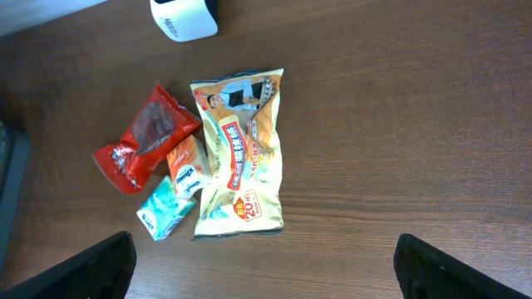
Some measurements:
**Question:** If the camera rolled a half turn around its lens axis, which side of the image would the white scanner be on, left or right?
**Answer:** right

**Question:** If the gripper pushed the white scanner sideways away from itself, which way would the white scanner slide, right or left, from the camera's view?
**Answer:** left

